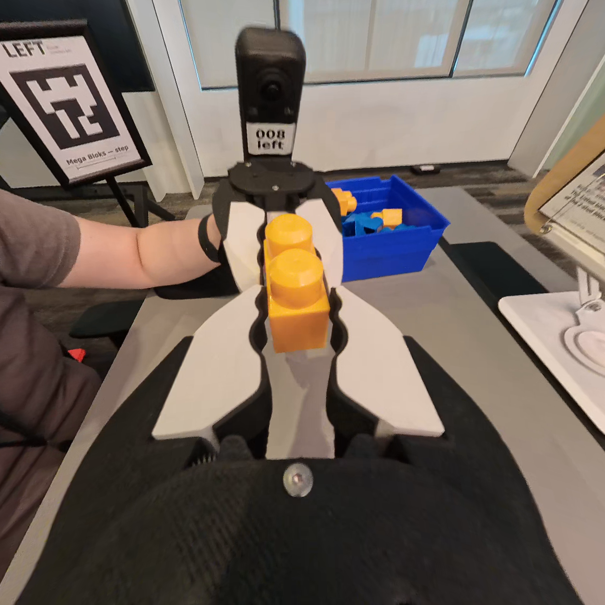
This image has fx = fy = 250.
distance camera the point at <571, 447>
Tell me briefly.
Its depth is about 0.27 m.
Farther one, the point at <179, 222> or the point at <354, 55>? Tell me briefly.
That's the point at <354, 55>.
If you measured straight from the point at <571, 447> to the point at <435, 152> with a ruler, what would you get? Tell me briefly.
Around 3.20 m, point to point.
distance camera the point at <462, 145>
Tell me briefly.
Roughly 2.68 m.
